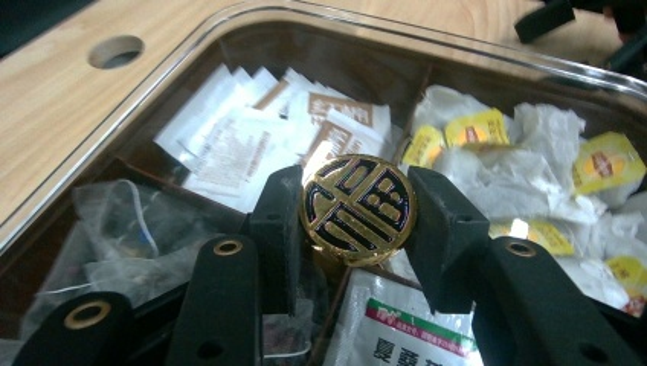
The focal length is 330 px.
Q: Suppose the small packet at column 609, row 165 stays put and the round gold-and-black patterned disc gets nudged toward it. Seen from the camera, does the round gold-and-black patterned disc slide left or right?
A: Right
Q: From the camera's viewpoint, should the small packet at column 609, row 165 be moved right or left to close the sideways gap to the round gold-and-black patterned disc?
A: Left
